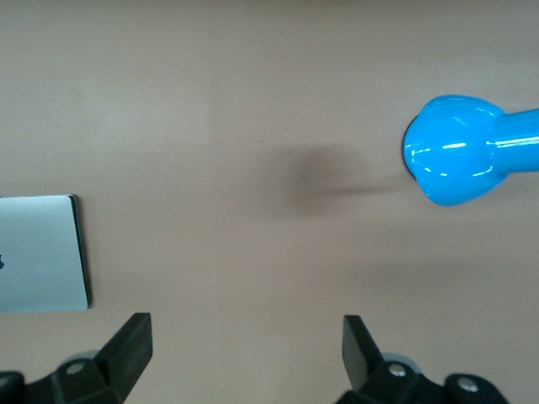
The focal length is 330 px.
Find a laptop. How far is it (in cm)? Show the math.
Position in the image: (44, 278)
Opposite edges: (41, 196), (45, 310)
Span in the image = √((45 − 41)² + (310 − 196)²) = 114 px
True span ≈ 21.0 cm
Distance from the camera = focal length × true span ÷ span in the image = 330 × 21.0 ÷ 114 = 60.8 cm
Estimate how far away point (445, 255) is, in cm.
58.3
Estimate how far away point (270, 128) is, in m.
0.55
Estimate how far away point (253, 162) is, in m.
0.56
